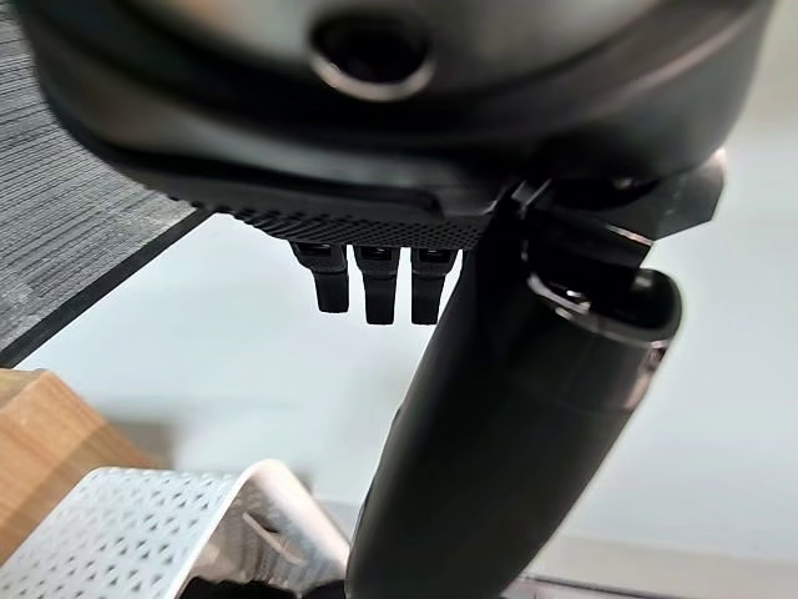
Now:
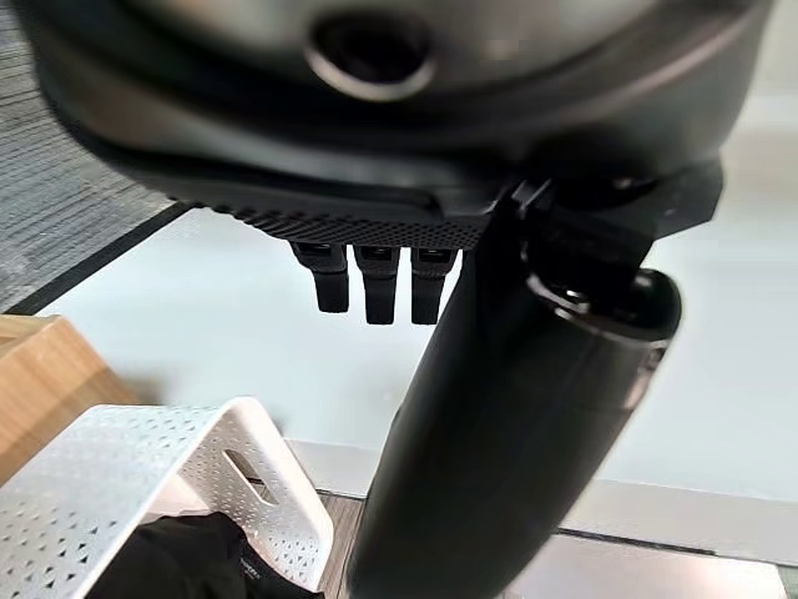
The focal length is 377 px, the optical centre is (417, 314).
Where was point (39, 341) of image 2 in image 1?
[22, 403]
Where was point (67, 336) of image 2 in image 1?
[56, 393]
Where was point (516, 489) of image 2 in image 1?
on the gripper
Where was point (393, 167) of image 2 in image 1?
on the gripper
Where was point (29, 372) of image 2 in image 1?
[13, 442]
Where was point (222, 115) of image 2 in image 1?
on the gripper
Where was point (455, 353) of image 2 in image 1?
on the gripper
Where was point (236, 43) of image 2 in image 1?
on the gripper
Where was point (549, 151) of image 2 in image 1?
on the gripper
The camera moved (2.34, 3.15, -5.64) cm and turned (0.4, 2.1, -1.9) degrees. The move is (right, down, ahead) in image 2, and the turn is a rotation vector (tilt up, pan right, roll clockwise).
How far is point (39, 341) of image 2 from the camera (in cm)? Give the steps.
Same point in image 1: (22, 403)
Lens distortion: small
Corrected for the turn = (22, 403) rotated by (-0.4, -2.1, 1.9) degrees = (-12, 396)
Parallax in y = 396 − 341 = 55 px
Pixels from centre = 396 − 314 = 82 px
Depth = (focal length × move down − pixels from centre × move ahead) ÷ parallax = (377 × 3.15 − 82 × (-5.64)) ÷ 55 = (1187.55 − (-462.48)) ÷ 55 = 1650.03 ÷ 55 = 30.0 cm
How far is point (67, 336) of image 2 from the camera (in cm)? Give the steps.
Same point in image 1: (56, 393)
Lens distortion: small
Corrected for the turn = (56, 393) rotated by (-0.4, -2.1, 1.9) degrees = (25, 386)
Parallax in y = 386 − 336 = 50 px
Pixels from centre = 386 − 314 = 72 px
Depth = (focal length × move down − pixels from centre × move ahead) ÷ parallax = (377 × 3.15 − 72 × (-5.64)) ÷ 50 = (1187.55 − (-406.08)) ÷ 50 = 1593.63 ÷ 50 = 31.9 cm
